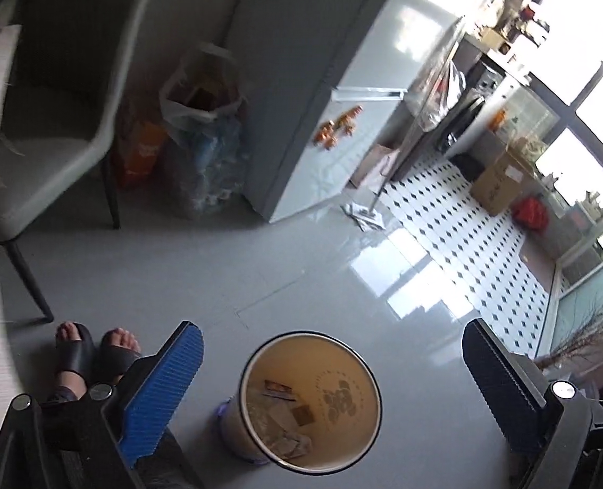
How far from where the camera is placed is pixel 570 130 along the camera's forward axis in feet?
6.166

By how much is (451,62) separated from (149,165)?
1.253 m

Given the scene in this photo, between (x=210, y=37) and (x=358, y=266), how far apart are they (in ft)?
3.375

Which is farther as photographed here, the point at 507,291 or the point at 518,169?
the point at 518,169

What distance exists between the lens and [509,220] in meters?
2.222

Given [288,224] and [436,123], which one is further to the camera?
[436,123]

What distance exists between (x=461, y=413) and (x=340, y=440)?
760mm

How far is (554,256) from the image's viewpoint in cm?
222.1

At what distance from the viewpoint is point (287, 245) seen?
1195mm

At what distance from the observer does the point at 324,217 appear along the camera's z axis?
136.1 centimetres

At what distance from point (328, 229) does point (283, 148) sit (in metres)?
0.442

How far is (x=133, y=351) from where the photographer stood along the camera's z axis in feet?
2.280

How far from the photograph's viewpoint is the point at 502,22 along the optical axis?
183.8cm

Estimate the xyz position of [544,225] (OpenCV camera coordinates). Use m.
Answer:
(2.031, -0.145, 2.200)

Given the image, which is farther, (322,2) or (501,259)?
(501,259)

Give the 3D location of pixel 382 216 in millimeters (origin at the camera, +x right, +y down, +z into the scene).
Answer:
(388, -135, 1534)

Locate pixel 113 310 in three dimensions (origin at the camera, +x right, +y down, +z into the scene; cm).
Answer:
(-52.7, 18.7, 79.2)

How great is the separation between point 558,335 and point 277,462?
1722 millimetres

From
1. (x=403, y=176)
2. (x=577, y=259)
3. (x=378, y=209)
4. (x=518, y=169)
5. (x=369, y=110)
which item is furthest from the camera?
(x=577, y=259)

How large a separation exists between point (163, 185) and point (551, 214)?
277.9cm

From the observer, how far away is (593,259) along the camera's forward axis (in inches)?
76.51

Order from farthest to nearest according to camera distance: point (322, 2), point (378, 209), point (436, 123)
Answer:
point (378, 209) → point (436, 123) → point (322, 2)

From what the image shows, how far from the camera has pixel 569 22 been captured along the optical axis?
1.451 metres
